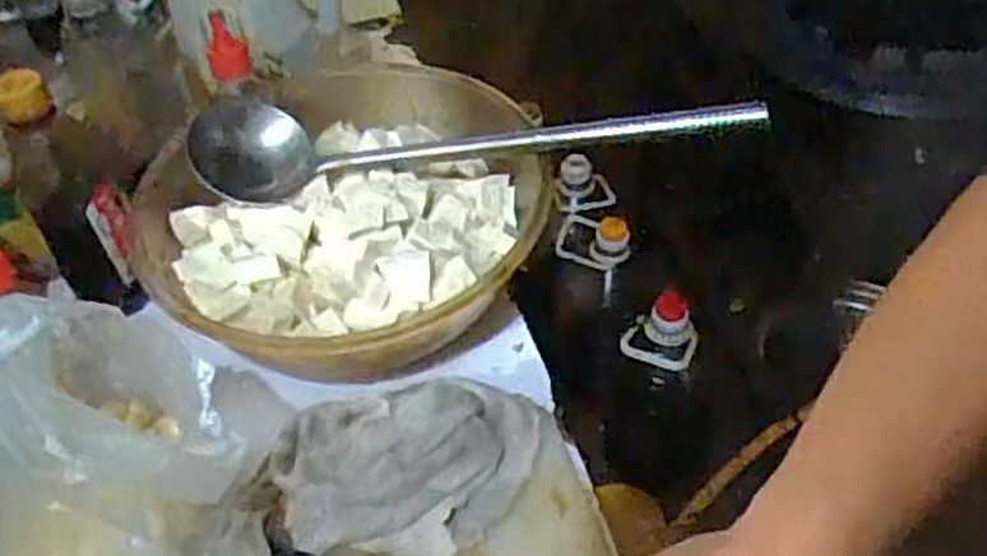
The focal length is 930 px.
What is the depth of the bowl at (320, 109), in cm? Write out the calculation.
Edges: (129, 214), (550, 211)
Real span ≈ 31.6 cm
Apparent span = √((550 - 129)² + (214 - 211)²) = 421 px
Depth = focal length · real span / apparent span = 930 · 31.6 / 421 = 69.8 cm
